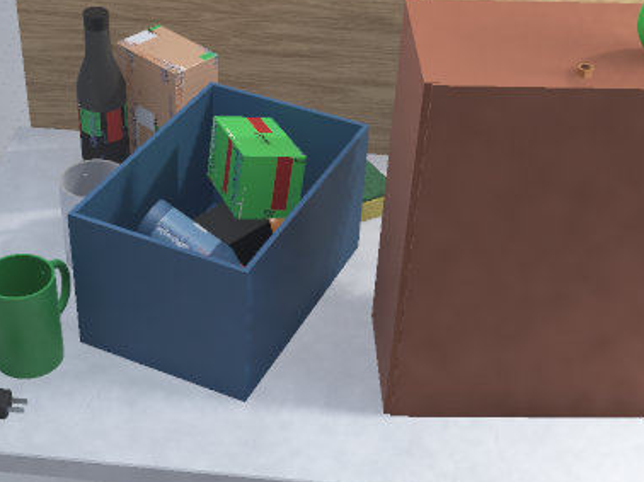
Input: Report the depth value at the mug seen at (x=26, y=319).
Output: 1.18 metres
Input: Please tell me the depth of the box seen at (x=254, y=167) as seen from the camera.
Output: 1.25 metres
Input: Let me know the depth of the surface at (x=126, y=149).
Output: 1.49 metres
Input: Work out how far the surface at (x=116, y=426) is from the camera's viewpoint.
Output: 1.18 metres
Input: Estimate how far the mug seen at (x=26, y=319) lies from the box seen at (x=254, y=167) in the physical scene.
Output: 0.28 metres
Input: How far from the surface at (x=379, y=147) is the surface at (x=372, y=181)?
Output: 0.22 metres
